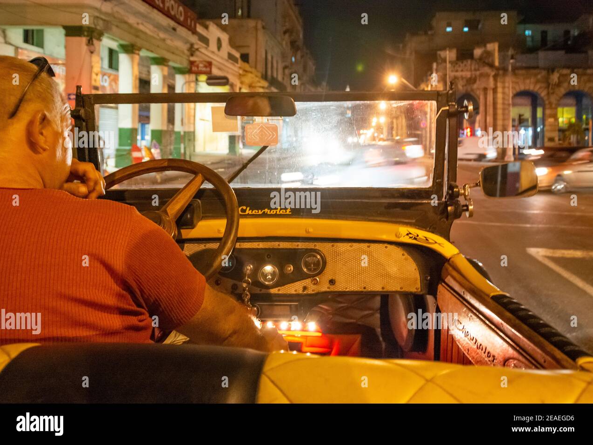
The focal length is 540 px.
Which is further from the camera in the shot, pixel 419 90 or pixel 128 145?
pixel 128 145

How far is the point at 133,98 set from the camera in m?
3.04

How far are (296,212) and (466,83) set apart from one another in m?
52.6

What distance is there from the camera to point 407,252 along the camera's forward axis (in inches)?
109

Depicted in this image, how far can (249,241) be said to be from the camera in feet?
9.33

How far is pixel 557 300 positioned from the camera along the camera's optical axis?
6.38 metres

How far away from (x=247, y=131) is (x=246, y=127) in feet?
0.08

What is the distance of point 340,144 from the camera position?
3.08 meters

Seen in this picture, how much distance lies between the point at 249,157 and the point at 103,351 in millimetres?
2116

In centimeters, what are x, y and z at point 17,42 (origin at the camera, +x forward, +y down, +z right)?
(1701, -567, -878)

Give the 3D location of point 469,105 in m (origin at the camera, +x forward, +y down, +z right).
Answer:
(2.87, -0.62, 0.92)

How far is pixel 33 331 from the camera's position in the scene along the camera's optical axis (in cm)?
130

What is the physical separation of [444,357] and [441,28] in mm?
69515

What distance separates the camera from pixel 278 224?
283 centimetres

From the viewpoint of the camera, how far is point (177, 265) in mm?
1411

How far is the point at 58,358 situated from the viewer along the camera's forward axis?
1056mm

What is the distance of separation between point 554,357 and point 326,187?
1845 millimetres

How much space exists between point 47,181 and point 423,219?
6.70ft

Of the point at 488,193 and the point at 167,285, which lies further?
the point at 488,193

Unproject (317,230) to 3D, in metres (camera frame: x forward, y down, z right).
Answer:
(2.82, 0.04, 0.11)
